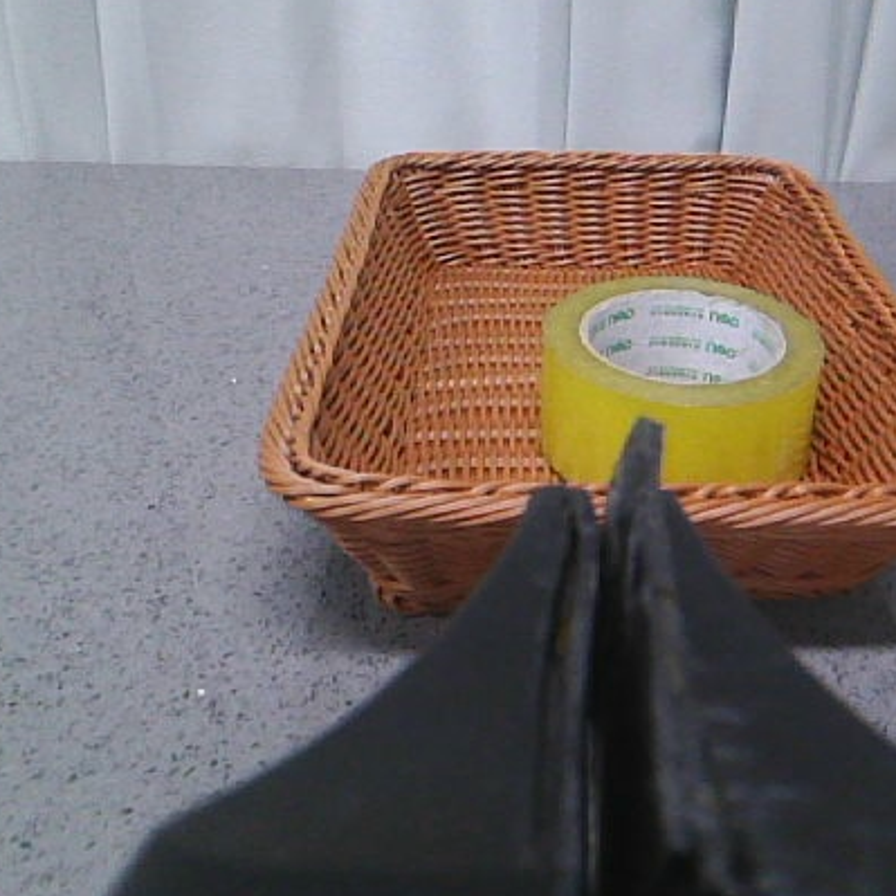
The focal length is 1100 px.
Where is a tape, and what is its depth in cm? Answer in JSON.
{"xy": [715, 360], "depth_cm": 47.0}
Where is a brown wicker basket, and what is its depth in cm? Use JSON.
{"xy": [400, 434], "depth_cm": 45.2}
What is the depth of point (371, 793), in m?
0.062
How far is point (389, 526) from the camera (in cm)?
32.3
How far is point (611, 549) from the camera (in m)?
0.113
